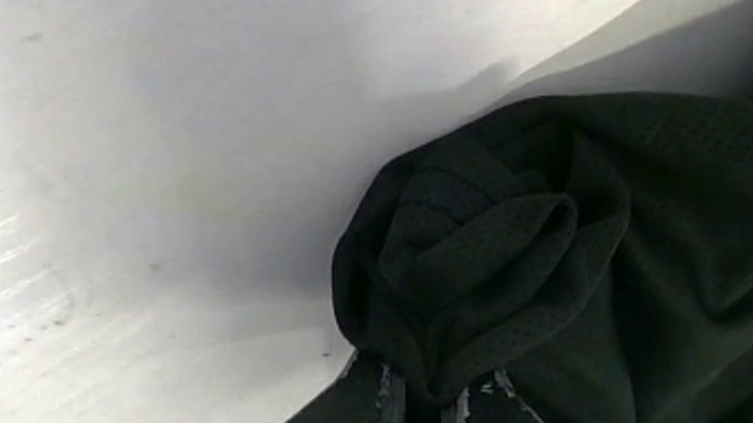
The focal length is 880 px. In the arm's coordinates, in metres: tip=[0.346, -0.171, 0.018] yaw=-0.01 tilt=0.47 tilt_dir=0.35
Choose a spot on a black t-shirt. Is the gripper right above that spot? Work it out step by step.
Black t-shirt: pixel (480, 257)
Spot straight below the gripper: (421, 298)
Gap right in the picture ≈ 0.005 m
Gap up in the picture ≈ 0.020 m
Picture right, in the arm's axes = (cos(yaw), sin(yaw)) = (cos(-0.01), sin(-0.01)) = (1.000, -0.010)
Picture up, in the arm's axes = (-sin(yaw), cos(yaw)) = (0.010, 1.000)
Move = gap right × picture right + gap up × picture up = 0.005 × (1.000, -0.010) + 0.020 × (0.010, 1.000) = (0.005, 0.020) m
Target = tip + move = (0.346, -0.171) + (0.005, 0.020) = (0.351, -0.151) m
Distance to move = √(0.005² + 0.020²) = 0.021 m
Lined up (within 0.02 m)? 0.021 ≥ 0.02, so no
